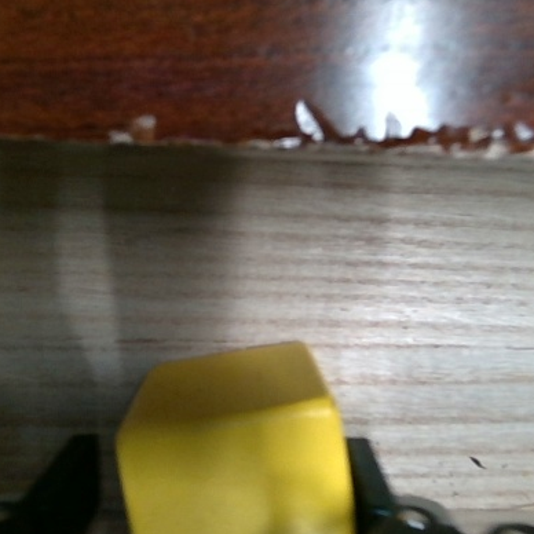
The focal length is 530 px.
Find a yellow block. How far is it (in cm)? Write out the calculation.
Pixel: (231, 443)
Edge pixels: (124, 498), (347, 461)
Apparent size = √((347 - 124)² + (498 - 461)²) = 226 px
Real size ≈ 5.1 cm
Distance = focal length × real size / apparent size = 530 × 5.1 / 226 = 12.0 cm
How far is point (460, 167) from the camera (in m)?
0.16
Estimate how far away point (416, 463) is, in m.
0.17
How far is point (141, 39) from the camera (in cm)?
6.7
